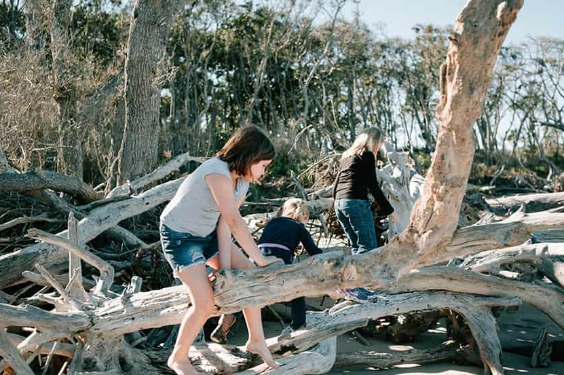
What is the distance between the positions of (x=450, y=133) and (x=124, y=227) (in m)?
5.65

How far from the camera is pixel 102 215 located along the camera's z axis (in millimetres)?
6388

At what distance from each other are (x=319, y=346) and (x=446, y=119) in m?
2.32

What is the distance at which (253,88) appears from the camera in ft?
87.7

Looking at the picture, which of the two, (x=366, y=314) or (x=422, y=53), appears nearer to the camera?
(x=366, y=314)

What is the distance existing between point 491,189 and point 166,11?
12067 millimetres

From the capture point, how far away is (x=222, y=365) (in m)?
4.14

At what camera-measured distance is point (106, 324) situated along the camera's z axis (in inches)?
166

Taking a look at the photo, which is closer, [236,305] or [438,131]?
[438,131]

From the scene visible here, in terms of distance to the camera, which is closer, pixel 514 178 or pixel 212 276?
pixel 212 276

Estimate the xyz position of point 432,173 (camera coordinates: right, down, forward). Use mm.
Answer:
(724, -67, 3042)

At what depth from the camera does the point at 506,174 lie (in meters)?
24.6

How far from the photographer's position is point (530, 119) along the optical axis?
94.2 feet

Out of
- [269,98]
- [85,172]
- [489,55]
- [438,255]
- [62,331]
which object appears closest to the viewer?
[489,55]

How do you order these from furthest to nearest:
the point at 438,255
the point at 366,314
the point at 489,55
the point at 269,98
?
the point at 269,98, the point at 366,314, the point at 438,255, the point at 489,55

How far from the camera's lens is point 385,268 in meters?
3.46

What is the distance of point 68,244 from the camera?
14.9 feet

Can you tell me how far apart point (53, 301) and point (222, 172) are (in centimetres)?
192

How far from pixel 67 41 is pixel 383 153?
27.8 ft

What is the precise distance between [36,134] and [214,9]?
14572 mm

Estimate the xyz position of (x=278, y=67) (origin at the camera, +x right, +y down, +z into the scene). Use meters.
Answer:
(-0.14, -5.06, 26.93)

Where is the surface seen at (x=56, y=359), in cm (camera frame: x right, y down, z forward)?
(-183, 139, 515)

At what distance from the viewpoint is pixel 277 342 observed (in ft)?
14.5
